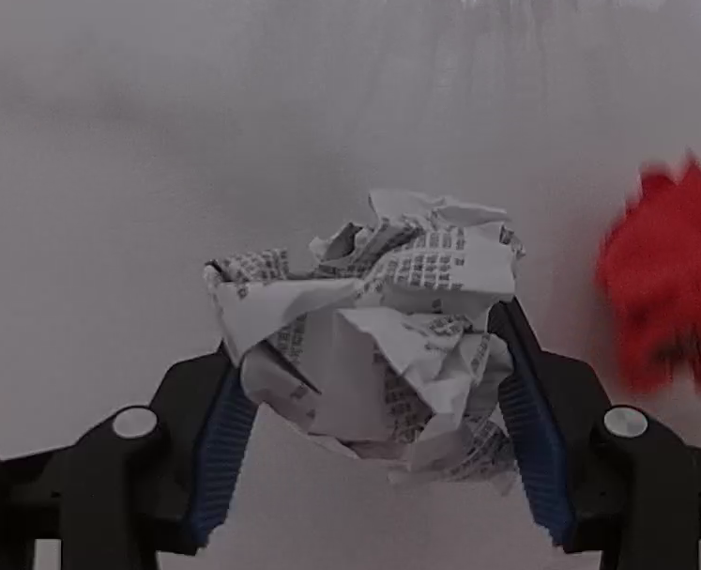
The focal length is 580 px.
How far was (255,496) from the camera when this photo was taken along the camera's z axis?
0.477 ft

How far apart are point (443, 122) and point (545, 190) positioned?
3.7 centimetres

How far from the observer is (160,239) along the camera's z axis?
0.150 metres

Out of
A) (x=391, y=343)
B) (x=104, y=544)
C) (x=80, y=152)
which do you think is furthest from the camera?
(x=80, y=152)

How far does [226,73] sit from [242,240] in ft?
0.163

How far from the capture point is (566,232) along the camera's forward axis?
16.1cm

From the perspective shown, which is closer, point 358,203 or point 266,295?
point 266,295

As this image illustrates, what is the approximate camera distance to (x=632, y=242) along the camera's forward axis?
0.143 meters

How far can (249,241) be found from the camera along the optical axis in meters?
0.152

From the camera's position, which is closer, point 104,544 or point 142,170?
point 104,544

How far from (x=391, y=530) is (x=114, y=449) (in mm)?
94

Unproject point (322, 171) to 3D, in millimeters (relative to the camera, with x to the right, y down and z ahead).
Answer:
(-8, -31, 156)

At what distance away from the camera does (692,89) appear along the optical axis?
0.172 meters

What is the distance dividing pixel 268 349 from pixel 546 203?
0.104 metres

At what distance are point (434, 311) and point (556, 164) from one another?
92 millimetres

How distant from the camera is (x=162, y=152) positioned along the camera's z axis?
15.2cm

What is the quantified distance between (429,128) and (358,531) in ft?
0.379

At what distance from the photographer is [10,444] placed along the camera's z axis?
139mm

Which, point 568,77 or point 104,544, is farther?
point 568,77

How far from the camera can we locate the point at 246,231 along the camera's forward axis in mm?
152

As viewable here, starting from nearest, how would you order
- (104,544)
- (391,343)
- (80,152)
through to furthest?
(104,544) → (391,343) → (80,152)

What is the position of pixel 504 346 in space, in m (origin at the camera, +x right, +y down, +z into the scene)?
(0.027, 0.012, 0.100)

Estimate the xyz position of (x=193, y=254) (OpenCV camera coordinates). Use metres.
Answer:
(-0.042, -0.007, 0.150)
